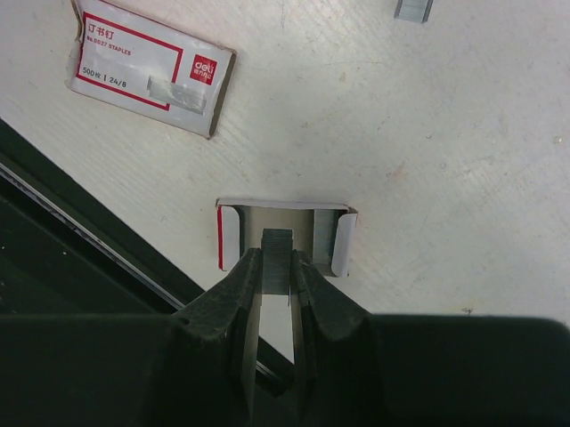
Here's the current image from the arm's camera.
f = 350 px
- Looking at this photo, is the small open grey cardboard box at 301,219 or the small flat red-and-white cardboard box at 152,67 farther from where the picture was taken?
- The small open grey cardboard box
- I want to know how far the point at 378,230 is from the camera. A rough figure will do.
- ~19 cm
- Could you tell me how far apart the small open grey cardboard box at 301,219 and the small flat red-and-white cardboard box at 152,67 really are? A rough figure will do.
- ~10 cm
